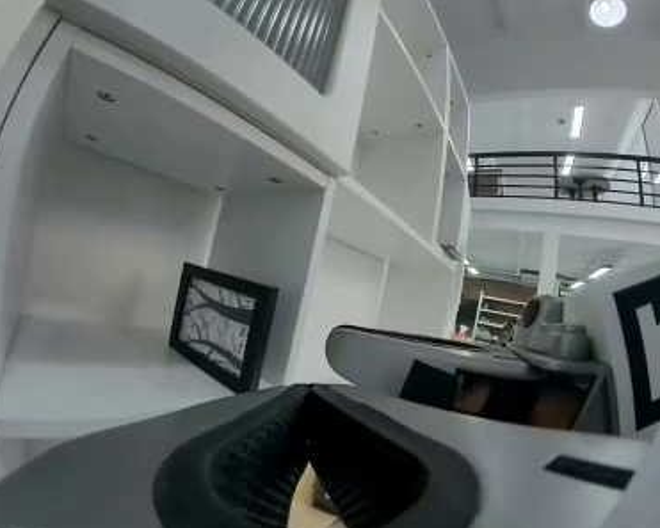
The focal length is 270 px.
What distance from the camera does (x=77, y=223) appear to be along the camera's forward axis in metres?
0.260

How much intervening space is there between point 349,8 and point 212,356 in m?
0.452

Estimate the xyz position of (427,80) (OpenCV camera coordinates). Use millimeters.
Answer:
(294, -530, 670)

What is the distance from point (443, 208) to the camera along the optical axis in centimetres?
86.9

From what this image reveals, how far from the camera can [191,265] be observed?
0.302m

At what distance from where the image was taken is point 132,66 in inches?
4.75

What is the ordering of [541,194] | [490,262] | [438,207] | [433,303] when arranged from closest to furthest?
[438,207] → [433,303] → [541,194] → [490,262]

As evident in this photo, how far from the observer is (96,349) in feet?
0.742

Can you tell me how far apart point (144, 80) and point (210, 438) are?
0.203 meters

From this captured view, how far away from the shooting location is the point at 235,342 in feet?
0.835

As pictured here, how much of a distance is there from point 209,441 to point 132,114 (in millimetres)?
243

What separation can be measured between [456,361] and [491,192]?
5.045 m

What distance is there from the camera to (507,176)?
3.941m

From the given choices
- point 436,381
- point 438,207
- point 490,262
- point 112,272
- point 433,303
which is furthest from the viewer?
point 490,262

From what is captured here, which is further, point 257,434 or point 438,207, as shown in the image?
point 438,207

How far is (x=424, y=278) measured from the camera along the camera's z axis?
922mm

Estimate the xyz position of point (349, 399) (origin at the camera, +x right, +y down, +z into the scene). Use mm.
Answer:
(8, 51, 96)

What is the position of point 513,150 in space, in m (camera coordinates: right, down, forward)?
(3.063, -1.844, 3.814)

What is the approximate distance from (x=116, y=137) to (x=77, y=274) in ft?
0.627

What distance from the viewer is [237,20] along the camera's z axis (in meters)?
0.159

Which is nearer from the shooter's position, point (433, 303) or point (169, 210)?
point (169, 210)

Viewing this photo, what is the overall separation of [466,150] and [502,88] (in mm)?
4033
